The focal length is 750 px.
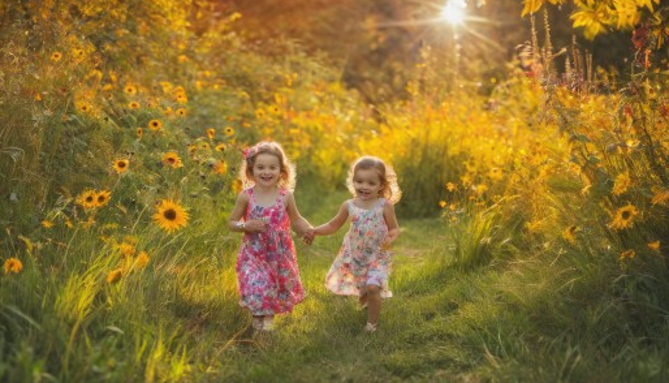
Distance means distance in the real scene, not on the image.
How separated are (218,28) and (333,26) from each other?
1109 cm

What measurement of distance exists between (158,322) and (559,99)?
2575mm

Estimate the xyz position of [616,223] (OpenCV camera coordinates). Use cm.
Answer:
(137, 16, 370)

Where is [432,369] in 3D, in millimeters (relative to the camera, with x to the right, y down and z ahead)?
(468, 846, 3595)

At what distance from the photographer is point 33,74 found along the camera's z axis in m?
4.58

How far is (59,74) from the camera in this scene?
16.7 feet

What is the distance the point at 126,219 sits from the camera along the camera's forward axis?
4.65 metres

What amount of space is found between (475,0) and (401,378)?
774 inches

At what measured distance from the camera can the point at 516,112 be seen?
817 centimetres

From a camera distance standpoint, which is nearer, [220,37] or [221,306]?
[221,306]

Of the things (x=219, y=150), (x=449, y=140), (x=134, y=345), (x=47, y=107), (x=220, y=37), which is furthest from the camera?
(x=220, y=37)

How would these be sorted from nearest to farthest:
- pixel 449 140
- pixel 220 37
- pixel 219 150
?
pixel 219 150, pixel 449 140, pixel 220 37

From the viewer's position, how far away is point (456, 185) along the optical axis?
291 inches

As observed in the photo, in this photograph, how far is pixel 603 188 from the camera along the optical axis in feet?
12.8

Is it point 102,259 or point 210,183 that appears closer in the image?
point 102,259

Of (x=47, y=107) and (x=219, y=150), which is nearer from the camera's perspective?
(x=47, y=107)

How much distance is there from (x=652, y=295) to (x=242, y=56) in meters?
8.11

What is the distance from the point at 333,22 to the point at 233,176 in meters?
17.0

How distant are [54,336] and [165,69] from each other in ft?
19.3

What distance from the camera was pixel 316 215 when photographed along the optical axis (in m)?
8.08

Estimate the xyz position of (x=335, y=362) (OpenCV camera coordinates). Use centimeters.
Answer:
(0, 84, 371)

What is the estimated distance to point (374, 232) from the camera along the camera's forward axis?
14.5 feet

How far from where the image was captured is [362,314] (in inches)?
177
